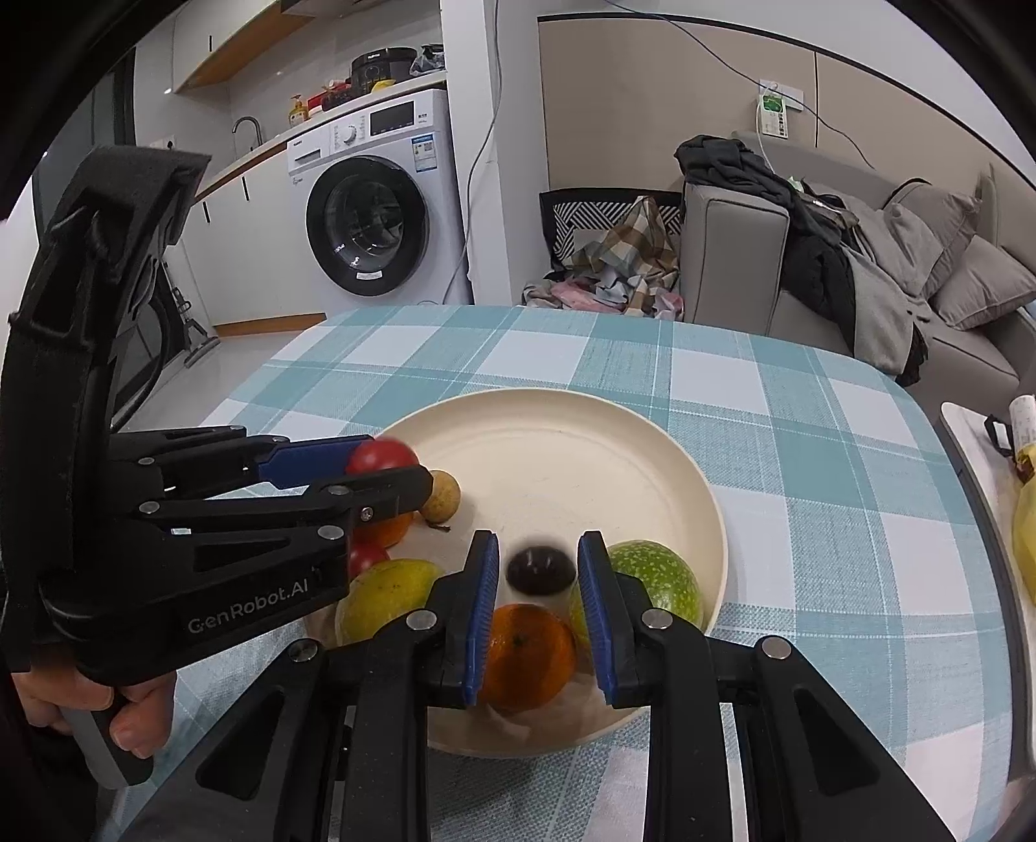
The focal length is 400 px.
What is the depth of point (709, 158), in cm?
64.7
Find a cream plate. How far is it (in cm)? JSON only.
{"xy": [583, 447], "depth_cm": 22.6}
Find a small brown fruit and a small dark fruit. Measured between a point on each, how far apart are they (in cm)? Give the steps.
Small brown fruit: at (442, 496), depth ~ 18.8 cm
Small dark fruit: at (541, 570), depth ~ 16.8 cm
Difference across the image ~ 5.6 cm
Depth difference = 18.8 - 16.8 = 2.0 cm
Straight-line distance = sqrt(difference across the image**2 + depth difference**2) = sqrt(5.6**2 + 2.0**2) = 5.9 cm
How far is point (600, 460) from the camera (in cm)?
21.9
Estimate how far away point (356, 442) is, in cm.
16.3
